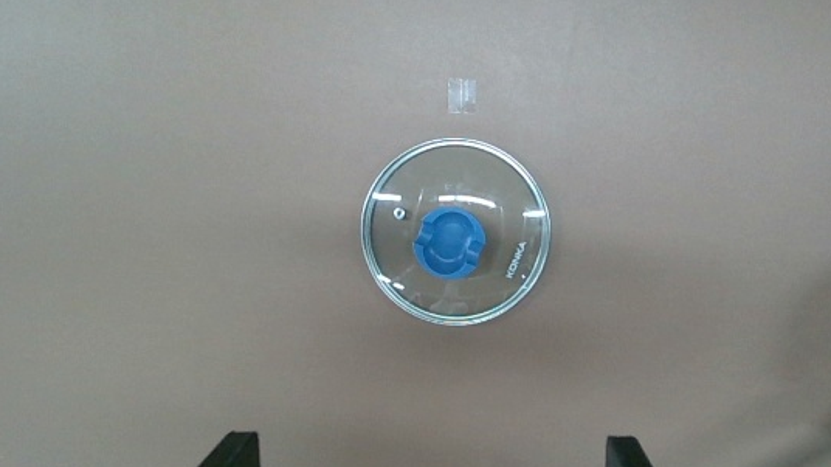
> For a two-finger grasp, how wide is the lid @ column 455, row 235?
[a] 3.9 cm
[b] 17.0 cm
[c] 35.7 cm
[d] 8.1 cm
b
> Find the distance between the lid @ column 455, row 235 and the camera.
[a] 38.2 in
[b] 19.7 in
b
